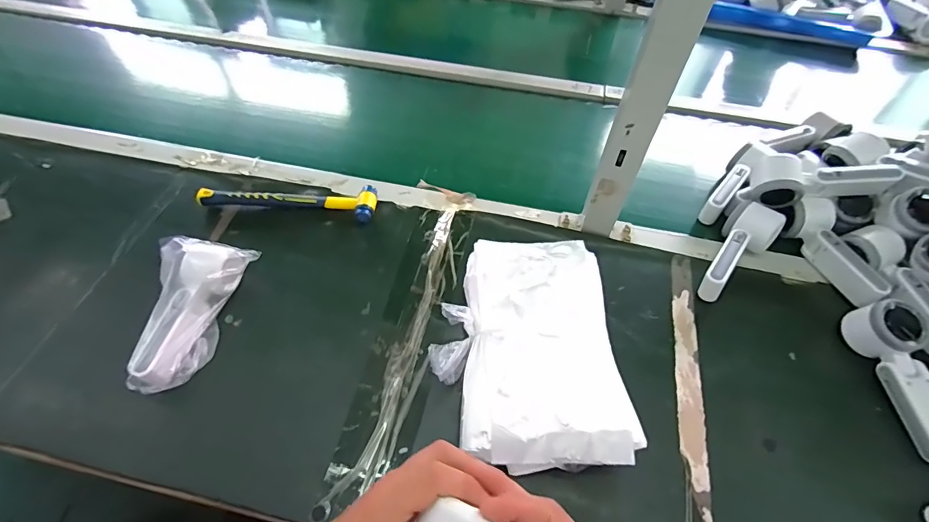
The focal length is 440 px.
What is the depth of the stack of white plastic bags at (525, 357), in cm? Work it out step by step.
Opposite edges: (537, 242), (537, 472)
True size ≈ 25.0 cm
Apparent size = 472 - 242 = 230 px
Distance from the camera = focal length · true size / apparent size = 440 · 25.0 / 230 = 47.8 cm
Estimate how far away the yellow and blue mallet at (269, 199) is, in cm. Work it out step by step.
Opposite edges: (197, 202), (377, 200)
True size ≈ 25.3 cm
Apparent size = √((377 - 197)² + (202 - 200)²) = 180 px
Distance from the camera = focal length · true size / apparent size = 440 · 25.3 / 180 = 61.8 cm
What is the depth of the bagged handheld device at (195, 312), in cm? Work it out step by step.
Opposite edges: (198, 239), (157, 393)
True size ≈ 18.3 cm
Apparent size = √((198 - 157)² + (393 - 239)²) = 159 px
Distance from the camera = focal length · true size / apparent size = 440 · 18.3 / 159 = 50.6 cm
